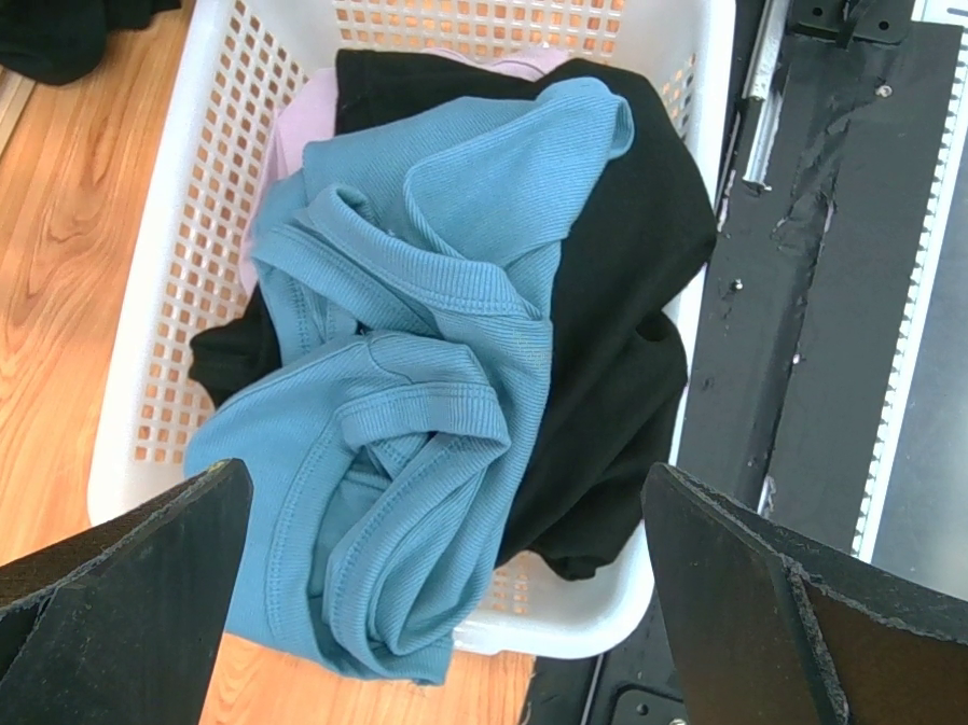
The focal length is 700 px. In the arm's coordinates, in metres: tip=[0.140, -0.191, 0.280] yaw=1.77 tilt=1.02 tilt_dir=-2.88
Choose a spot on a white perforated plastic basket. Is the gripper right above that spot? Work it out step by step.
White perforated plastic basket: pixel (260, 41)
Going straight down, the gripper lands at: (480, 488)
Error right in the picture: about -0.128 m
Error up in the picture: about 0.247 m
Picture right, in the arm's axes = (cos(yaw), sin(yaw)) = (cos(1.77), sin(1.77)) = (-0.198, 0.980)
Picture up, in the arm's axes = (-sin(yaw), cos(yaw)) = (-0.980, -0.198)
Move = error right * picture right + error up * picture up = -0.128 * (-0.198, 0.980) + 0.247 * (-0.980, -0.198) = (-0.217, -0.174) m
Goal = tip + move = (0.140, -0.191) + (-0.217, -0.174) = (-0.077, -0.365) m
Distance to move = sqrt((-0.217)^2 + (-0.174)^2) = 0.278 m
Lined up (within 0.02 m)? 0.278 >= 0.02, so no
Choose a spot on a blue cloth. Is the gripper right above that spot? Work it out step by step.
Blue cloth: pixel (413, 227)
Going straight down, the gripper lands at: (480, 488)
Error right in the picture: about -0.026 m
Error up in the picture: about 0.102 m
Picture right, in the arm's axes = (cos(yaw), sin(yaw)) = (cos(1.77), sin(1.77)) = (-0.198, 0.980)
Picture up, in the arm's axes = (-sin(yaw), cos(yaw)) = (-0.980, -0.198)
Move = error right * picture right + error up * picture up = -0.026 * (-0.198, 0.980) + 0.102 * (-0.980, -0.198) = (-0.095, -0.046) m
Goal = tip + move = (0.140, -0.191) + (-0.095, -0.046) = (0.045, -0.237) m
Distance to move = sqrt((-0.095)^2 + (-0.046)^2) = 0.106 m
Lined up (within 0.02 m)? 0.106 >= 0.02, so no
